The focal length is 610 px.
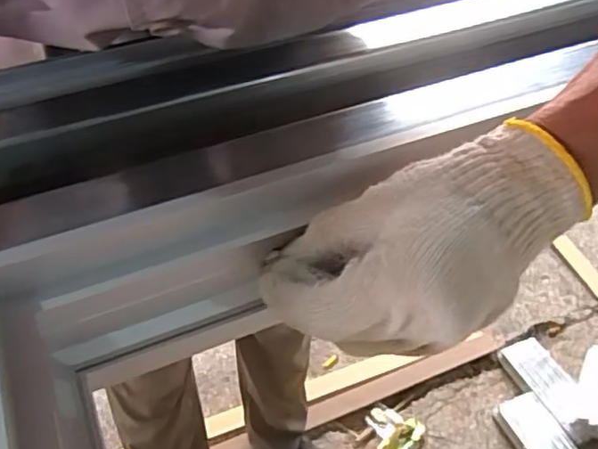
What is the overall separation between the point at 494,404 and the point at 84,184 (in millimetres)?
1180

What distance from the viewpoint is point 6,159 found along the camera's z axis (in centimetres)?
34.9

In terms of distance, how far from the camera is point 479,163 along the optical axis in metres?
0.28

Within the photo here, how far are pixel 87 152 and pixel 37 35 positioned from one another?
3.08 inches

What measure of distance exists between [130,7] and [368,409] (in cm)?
118.7

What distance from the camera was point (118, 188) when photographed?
0.38 meters

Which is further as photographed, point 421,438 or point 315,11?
point 421,438

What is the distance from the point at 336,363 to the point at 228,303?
1.08 metres

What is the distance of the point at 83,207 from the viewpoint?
1.235 ft

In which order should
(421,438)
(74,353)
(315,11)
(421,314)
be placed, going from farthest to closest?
(421,438), (315,11), (74,353), (421,314)

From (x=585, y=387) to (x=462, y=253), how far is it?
123.8 centimetres

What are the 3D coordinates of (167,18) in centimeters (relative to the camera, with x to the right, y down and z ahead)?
(-5.9, -9.3, 26.6)

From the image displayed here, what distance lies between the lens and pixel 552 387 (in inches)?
52.44

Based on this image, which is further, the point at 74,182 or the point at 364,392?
the point at 364,392

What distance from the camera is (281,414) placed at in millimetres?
1100

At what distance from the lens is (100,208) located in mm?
386

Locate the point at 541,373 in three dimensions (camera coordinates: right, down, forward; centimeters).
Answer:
(51.4, 31.6, 135.8)

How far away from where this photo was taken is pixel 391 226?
0.27 m

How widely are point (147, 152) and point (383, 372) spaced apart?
1.08 meters

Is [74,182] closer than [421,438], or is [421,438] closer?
[74,182]

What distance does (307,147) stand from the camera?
1.345 feet

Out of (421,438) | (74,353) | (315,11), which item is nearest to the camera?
(74,353)

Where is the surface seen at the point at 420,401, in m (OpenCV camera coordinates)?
(0.254, 0.373, 1.332)
